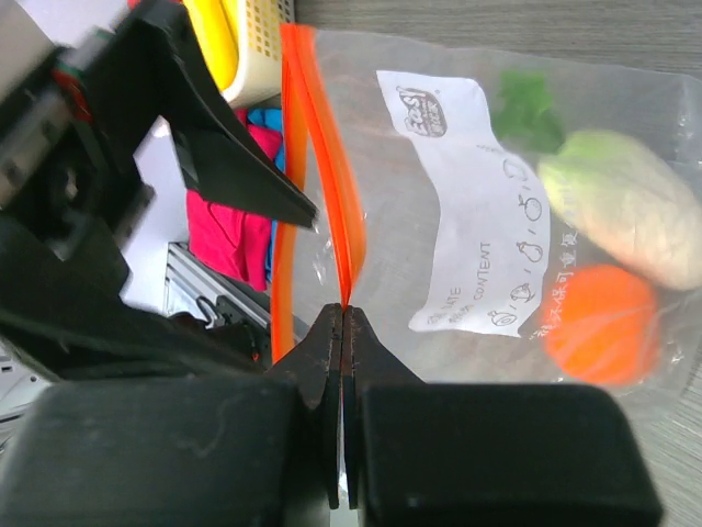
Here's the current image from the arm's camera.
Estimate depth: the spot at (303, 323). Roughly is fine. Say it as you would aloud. fifty-seven centimetres
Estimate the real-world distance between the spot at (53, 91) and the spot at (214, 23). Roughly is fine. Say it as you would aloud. thirty-six centimetres
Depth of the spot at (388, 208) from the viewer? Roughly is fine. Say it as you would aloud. forty-three centimetres
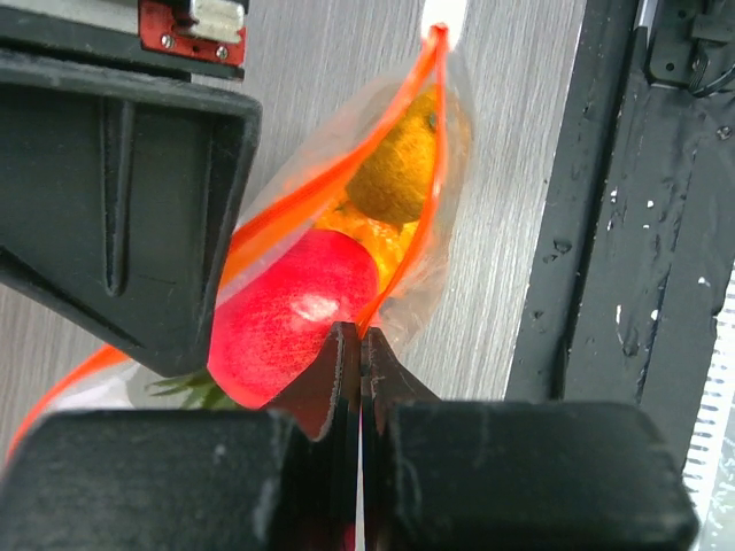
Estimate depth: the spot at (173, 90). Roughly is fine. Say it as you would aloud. eight centimetres
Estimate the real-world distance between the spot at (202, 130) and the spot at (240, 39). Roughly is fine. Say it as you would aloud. two centimetres
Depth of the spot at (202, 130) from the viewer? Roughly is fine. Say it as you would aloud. ten centimetres
